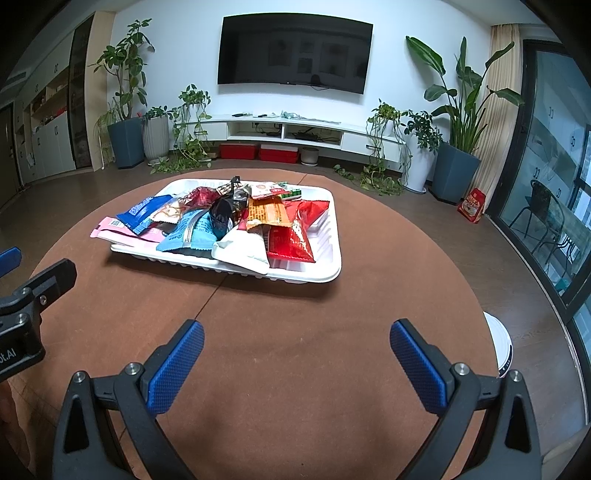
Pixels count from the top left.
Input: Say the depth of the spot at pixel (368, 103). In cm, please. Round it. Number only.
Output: 186
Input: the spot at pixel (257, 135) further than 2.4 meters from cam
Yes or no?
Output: no
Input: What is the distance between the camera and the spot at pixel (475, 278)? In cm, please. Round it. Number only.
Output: 111
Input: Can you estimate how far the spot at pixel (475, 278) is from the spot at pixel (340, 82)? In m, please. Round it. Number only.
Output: 2.09
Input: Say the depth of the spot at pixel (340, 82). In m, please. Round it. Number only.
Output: 1.74
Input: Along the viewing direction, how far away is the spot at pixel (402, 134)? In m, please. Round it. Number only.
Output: 1.87
